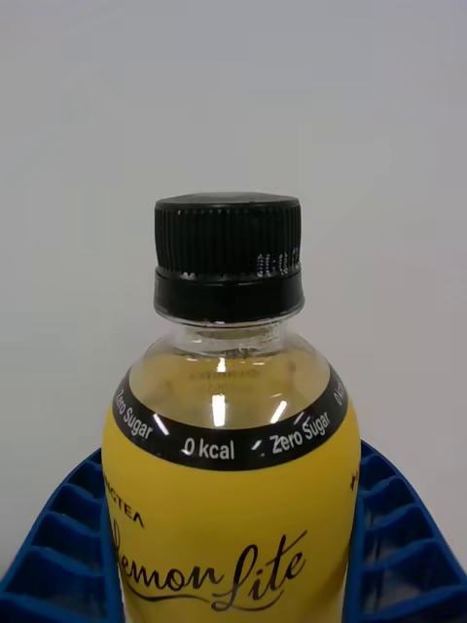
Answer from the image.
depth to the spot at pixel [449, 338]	9.1 inches.
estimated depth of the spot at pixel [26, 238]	8.7 inches.
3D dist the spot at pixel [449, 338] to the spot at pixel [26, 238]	10.2 inches.
